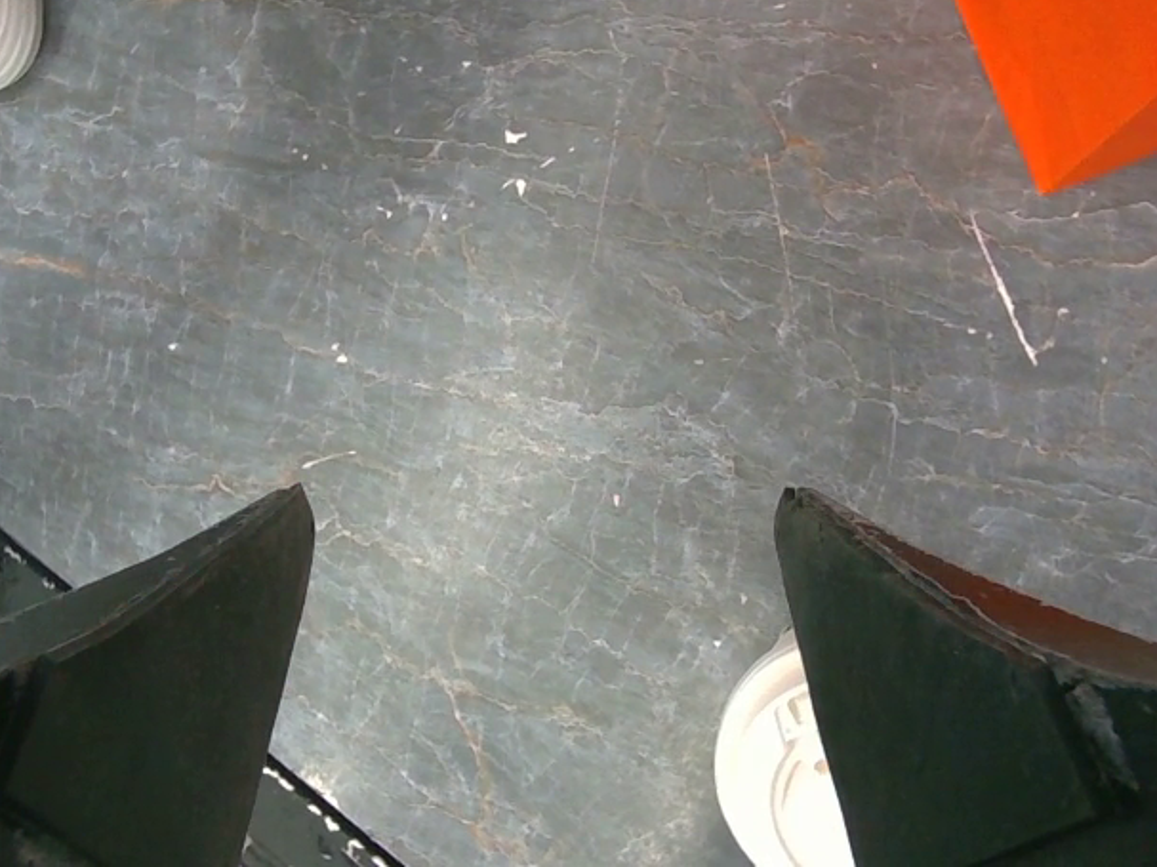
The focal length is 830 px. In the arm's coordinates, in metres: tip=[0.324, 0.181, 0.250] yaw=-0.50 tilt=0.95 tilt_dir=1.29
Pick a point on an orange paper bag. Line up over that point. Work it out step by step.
Orange paper bag: at (1140, 46)
Going straight down, the gripper lands at: (698, 463)
Error right in the image ~ 0.136 m
Error up in the image ~ 0.121 m
Image right, in the arm's axes = (cos(yaw), sin(yaw)) = (cos(-0.50), sin(-0.50)) = (0.878, -0.479)
Image up, in the arm's axes = (-sin(yaw), cos(yaw)) = (0.479, 0.878)
Move = error right * image right + error up * image up = 0.136 * (0.878, -0.479) + 0.121 * (0.479, 0.878) = (0.177, 0.041) m
Goal = tip + move = (0.324, 0.181) + (0.177, 0.041) = (0.501, 0.222) m
Distance to move = sqrt(0.177**2 + 0.041**2) = 0.182 m
Lined up before moving (within 0.02 m)? 0.182 >= 0.02, so no
